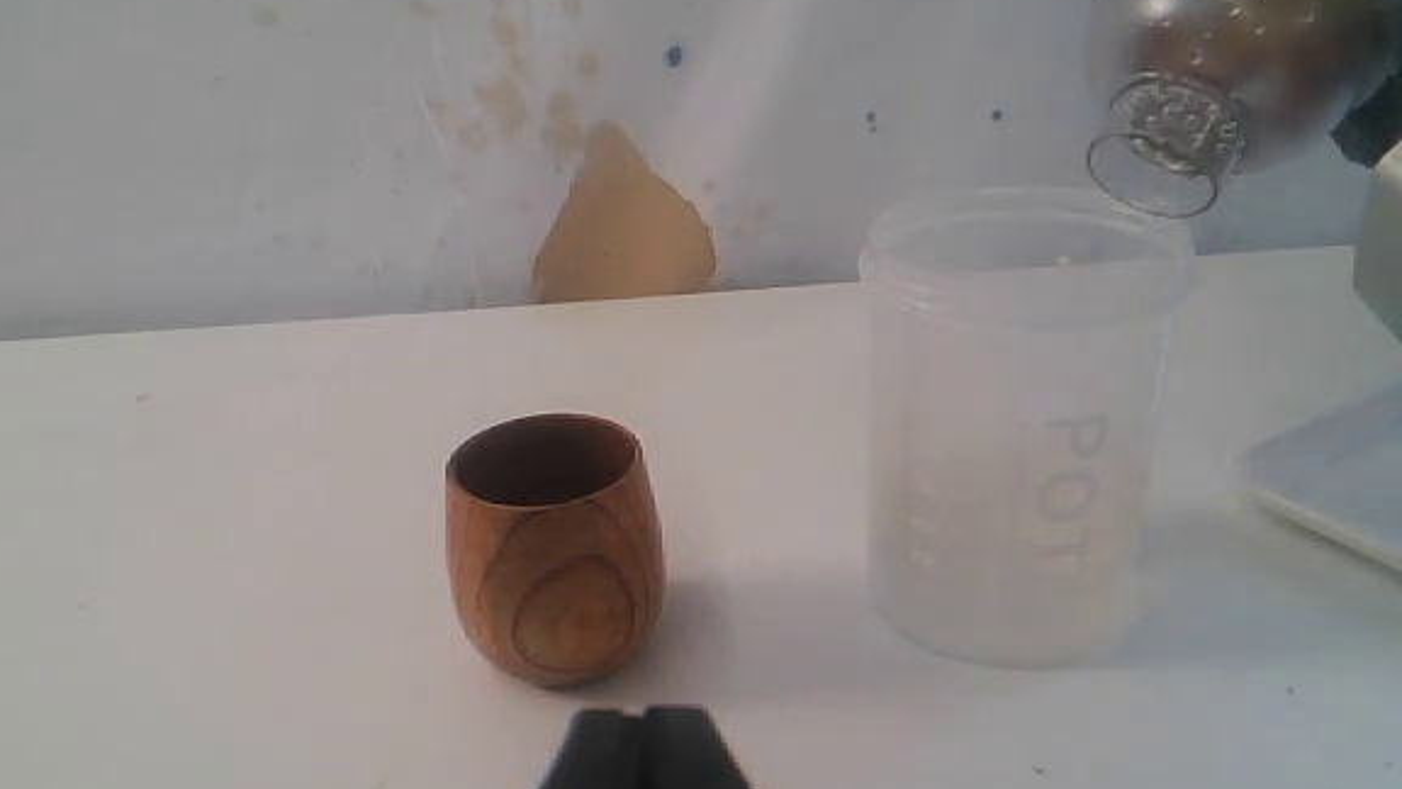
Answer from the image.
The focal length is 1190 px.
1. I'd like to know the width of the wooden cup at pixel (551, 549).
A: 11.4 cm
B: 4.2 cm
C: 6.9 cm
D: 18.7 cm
C
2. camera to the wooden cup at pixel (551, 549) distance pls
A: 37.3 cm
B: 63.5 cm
A
